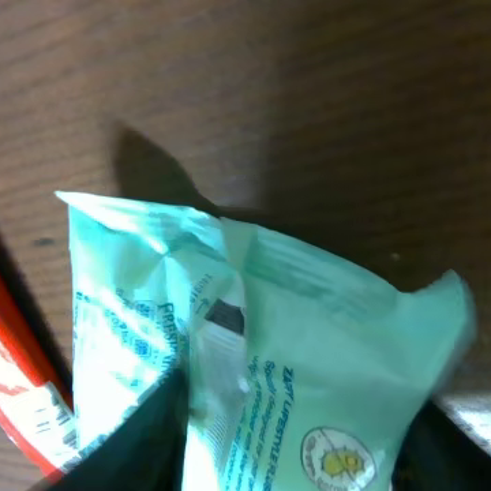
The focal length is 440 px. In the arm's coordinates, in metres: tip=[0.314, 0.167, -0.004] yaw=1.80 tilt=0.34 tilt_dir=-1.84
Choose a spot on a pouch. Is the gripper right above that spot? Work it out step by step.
Pouch: at (293, 356)
Where the gripper would land: (274, 405)
Gap right in the image: about 0.007 m
Gap up in the image: about 0.018 m
Image right, in the arm's axes = (cos(yaw), sin(yaw)) = (cos(1.80), sin(1.80)) = (-0.227, 0.974)
Image up, in the arm's axes = (-sin(yaw), cos(yaw)) = (-0.974, -0.227)
Move = gap right * image right + gap up * image up = 0.007 * (-0.227, 0.974) + 0.018 * (-0.974, -0.227) = (-0.019, 0.003) m
Goal = tip + move = (0.314, 0.167) + (-0.019, 0.003) = (0.295, 0.170) m
Distance to move = sqrt((-0.019)^2 + 0.003^2) = 0.019 m
Lined up (within 0.02 m)? 0.019 < 0.02, so yes
